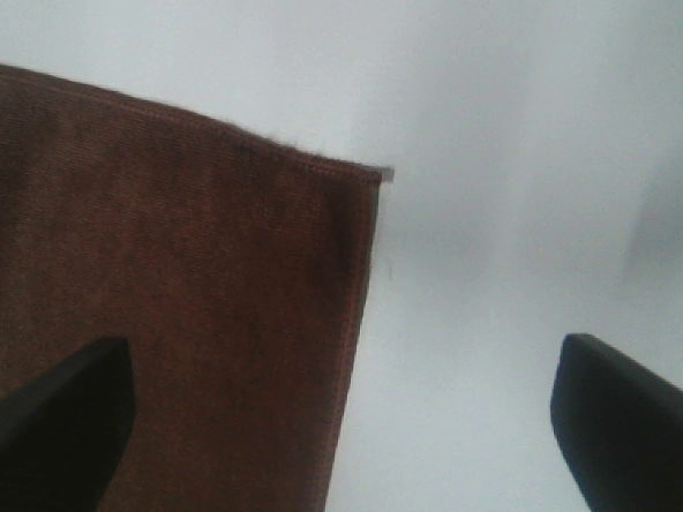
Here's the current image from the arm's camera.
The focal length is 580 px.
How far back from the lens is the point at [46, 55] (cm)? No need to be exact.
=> 20 cm
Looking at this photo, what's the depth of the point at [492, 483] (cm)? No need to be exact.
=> 18 cm
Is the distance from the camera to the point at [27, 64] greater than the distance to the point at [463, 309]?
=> Yes
